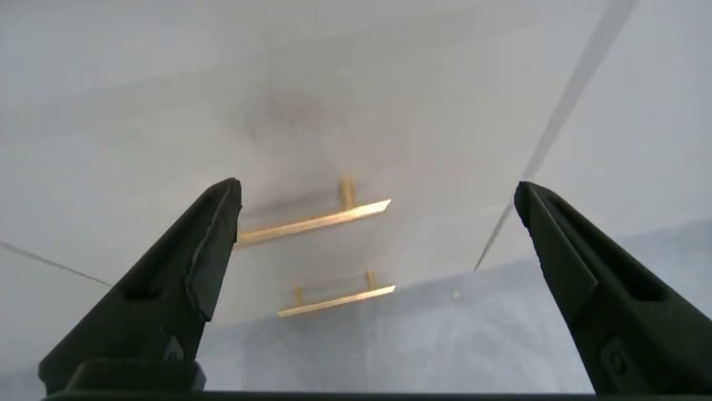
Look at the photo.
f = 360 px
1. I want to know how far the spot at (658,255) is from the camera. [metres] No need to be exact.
0.64
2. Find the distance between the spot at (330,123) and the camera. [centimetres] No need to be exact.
21
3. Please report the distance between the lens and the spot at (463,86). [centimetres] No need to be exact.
21
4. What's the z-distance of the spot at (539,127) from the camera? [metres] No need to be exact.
0.26
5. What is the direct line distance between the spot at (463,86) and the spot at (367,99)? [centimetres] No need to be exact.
6
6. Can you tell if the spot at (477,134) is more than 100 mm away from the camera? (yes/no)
yes
